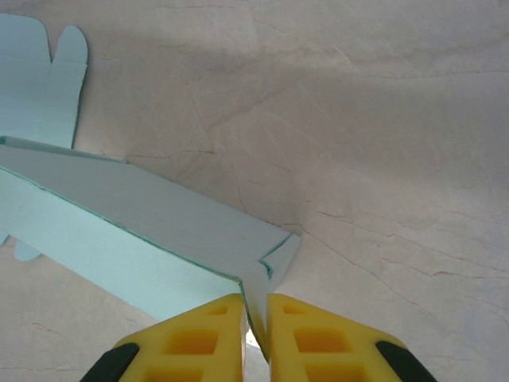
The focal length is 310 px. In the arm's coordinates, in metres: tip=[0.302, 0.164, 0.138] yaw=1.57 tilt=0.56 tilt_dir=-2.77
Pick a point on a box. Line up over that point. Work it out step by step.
Box: at (158, 231)
Where the gripper would land: (293, 255)
Gap right in the picture ≈ -0.044 m
Gap up in the picture ≈ 0.021 m
Picture right, in the arm's axes = (cos(yaw), sin(yaw)) = (cos(1.57), sin(1.57)) = (0.001, 1.000)
Picture up, in the arm's axes = (-sin(yaw), cos(yaw)) = (-1.000, 0.001)
Move = gap right · picture right + gap up · picture up = -0.044 · (0.001, 1.000) + 0.021 · (-1.000, 0.001) = (-0.021, -0.044) m
Target = tip + move = (0.302, 0.164) + (-0.021, -0.044) = (0.281, 0.120) m
Length of the move = √((-0.021)² + (-0.044)²) = 0.049 m
Lined up before moving (within 0.02 m)? 0.049 ≥ 0.02, so no
